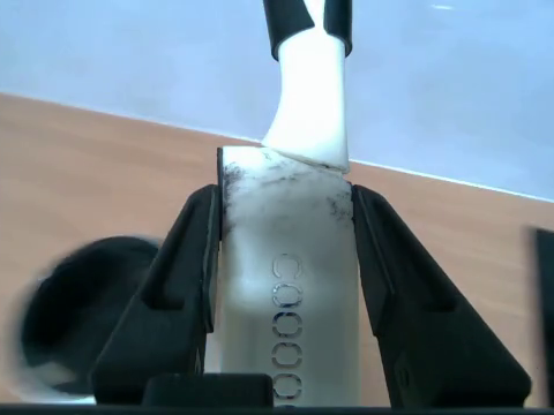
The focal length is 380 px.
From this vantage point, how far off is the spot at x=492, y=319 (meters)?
about 0.502 m
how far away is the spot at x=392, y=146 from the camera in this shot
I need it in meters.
about 0.659 m
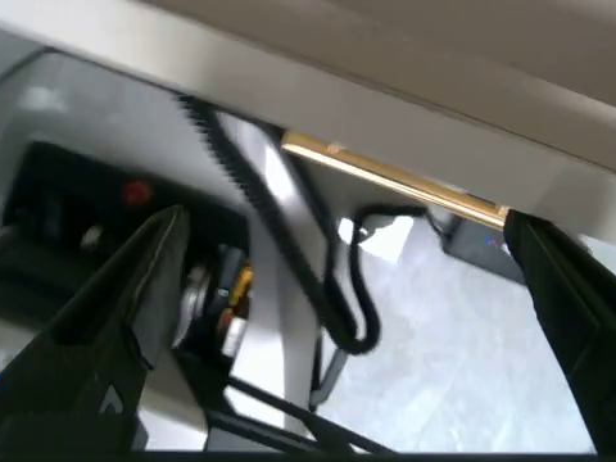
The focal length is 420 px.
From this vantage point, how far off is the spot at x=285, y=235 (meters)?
about 0.472 m
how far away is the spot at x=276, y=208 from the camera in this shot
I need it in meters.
about 0.465 m
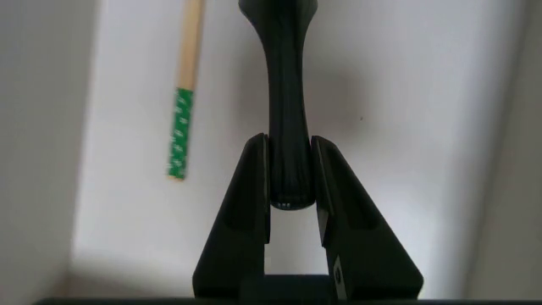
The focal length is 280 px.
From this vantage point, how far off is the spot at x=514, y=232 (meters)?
about 0.171 m
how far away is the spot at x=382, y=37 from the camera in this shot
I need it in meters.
about 0.209 m
